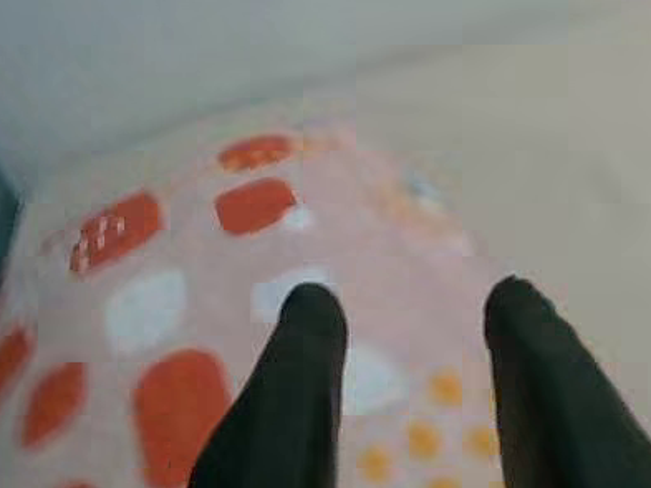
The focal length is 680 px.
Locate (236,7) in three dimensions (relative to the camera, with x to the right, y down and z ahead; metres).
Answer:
(-0.111, -0.293, 0.833)

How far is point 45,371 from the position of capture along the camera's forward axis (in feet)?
1.119

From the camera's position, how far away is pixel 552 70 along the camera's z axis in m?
0.820

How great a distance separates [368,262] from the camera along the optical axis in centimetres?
36.2

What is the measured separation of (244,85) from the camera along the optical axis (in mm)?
874

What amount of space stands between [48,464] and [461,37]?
78.7 centimetres

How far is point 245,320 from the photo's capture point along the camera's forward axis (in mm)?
332

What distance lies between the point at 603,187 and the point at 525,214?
84 millimetres

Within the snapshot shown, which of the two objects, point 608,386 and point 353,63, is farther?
point 353,63

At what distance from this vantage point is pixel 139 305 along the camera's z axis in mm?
356

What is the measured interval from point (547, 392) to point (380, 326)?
24.3cm

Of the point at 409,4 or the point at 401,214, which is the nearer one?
the point at 401,214

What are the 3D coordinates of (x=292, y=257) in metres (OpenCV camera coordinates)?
(-0.018, 0.007, 0.364)

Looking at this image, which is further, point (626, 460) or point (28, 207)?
point (28, 207)

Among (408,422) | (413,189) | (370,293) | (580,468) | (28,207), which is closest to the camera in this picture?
(580,468)

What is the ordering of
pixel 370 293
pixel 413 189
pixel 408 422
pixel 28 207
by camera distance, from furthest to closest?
pixel 28 207, pixel 413 189, pixel 370 293, pixel 408 422

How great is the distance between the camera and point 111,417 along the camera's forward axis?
30.2 centimetres

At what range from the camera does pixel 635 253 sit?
527 millimetres

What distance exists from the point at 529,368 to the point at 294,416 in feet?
0.096

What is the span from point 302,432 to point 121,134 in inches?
33.47

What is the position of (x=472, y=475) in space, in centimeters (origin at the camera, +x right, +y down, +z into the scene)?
(5.5, 8.6, 25.1)

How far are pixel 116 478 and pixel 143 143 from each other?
65.7 centimetres

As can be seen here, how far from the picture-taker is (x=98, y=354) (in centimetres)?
33.5
